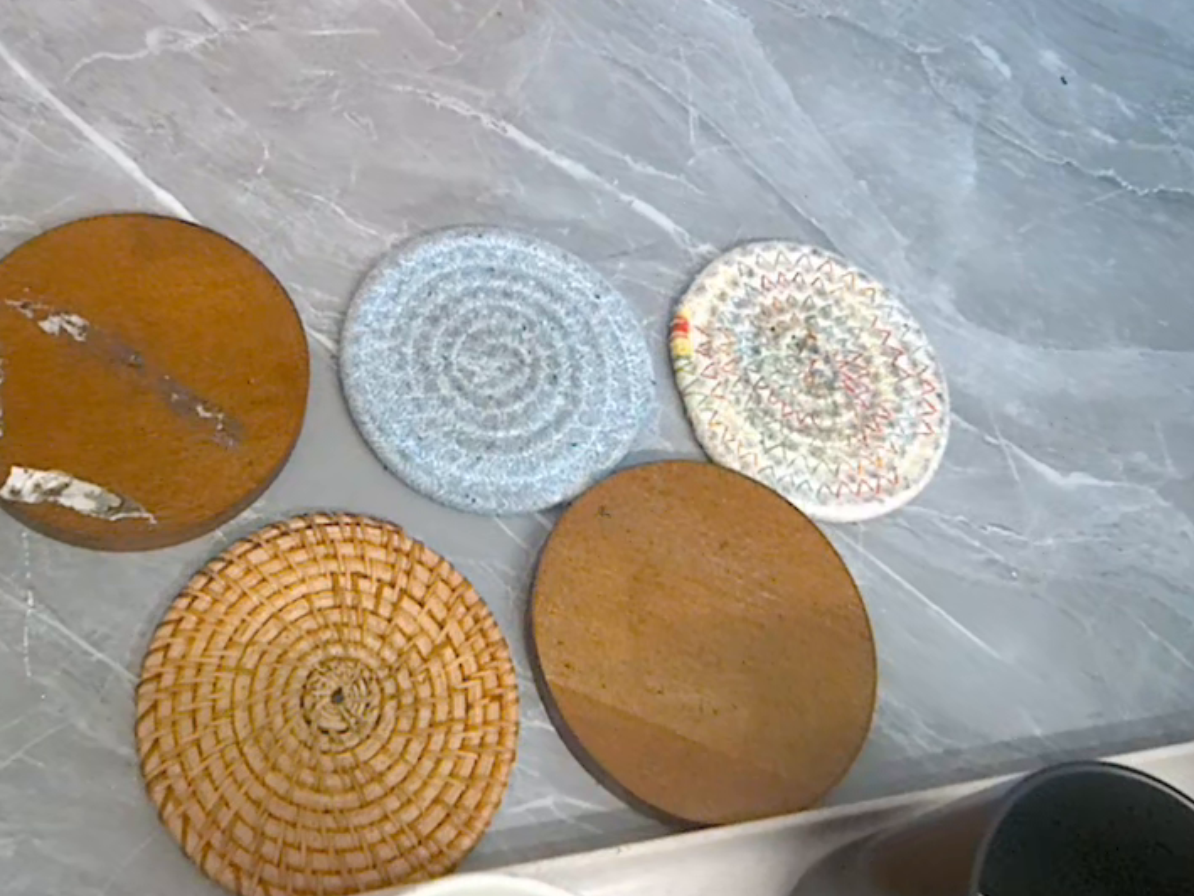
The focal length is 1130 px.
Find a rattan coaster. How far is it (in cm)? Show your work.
Location: (327, 726)
Edge pixels: (139, 751), (512, 661)
Size in the image = sqrt((512 - 139)^2 + (751 - 661)^2) = 384 px
Physical size ≈ 10.8 cm
Distance = focal length * physical size / size in the image = 1130 * 10.8 / 384 = 31.8 cm
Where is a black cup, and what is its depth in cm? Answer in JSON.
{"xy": [1078, 888], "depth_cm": 28.9}
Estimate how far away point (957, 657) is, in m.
0.372
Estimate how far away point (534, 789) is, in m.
0.327
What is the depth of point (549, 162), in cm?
43.9
